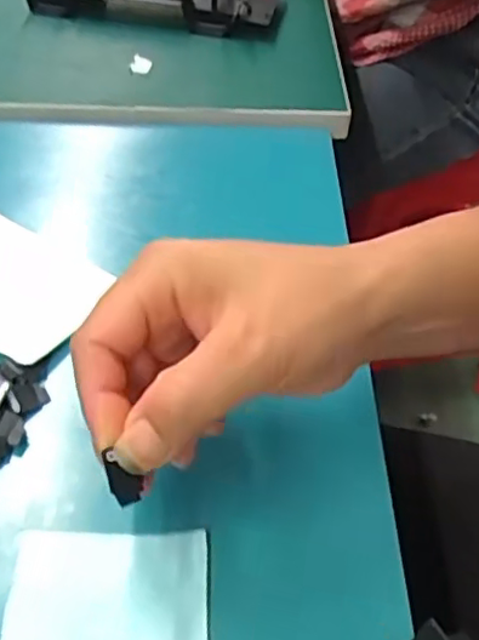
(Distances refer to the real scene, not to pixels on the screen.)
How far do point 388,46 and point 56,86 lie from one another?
449 mm

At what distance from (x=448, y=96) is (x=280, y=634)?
67.3 cm

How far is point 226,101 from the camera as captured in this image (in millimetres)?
458

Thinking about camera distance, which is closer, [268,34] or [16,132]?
[16,132]

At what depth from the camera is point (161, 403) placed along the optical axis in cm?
22.6

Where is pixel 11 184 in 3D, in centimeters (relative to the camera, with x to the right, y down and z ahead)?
(-13.3, -7.9, 40.4)

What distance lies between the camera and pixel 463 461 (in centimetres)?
52.4

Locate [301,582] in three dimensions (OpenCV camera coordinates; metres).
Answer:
(0.022, 0.094, 0.266)

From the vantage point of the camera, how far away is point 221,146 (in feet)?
1.45

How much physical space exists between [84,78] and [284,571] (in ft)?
1.13

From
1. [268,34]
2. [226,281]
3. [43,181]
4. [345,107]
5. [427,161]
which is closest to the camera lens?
[226,281]

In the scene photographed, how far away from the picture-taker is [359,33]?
2.593 ft

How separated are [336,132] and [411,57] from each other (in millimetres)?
373

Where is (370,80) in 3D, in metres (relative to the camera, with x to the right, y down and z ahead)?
(0.145, -0.265, 0.781)

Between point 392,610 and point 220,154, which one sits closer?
point 392,610

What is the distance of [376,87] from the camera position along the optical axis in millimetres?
774

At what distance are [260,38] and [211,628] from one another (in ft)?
1.31

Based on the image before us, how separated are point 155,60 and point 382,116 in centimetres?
35.4

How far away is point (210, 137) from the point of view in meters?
0.45

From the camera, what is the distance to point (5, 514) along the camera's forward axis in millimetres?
289

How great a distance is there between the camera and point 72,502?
11.27 inches

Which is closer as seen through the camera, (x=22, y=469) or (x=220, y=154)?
(x=22, y=469)

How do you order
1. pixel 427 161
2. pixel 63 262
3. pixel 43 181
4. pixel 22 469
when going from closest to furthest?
pixel 22 469 < pixel 63 262 < pixel 43 181 < pixel 427 161
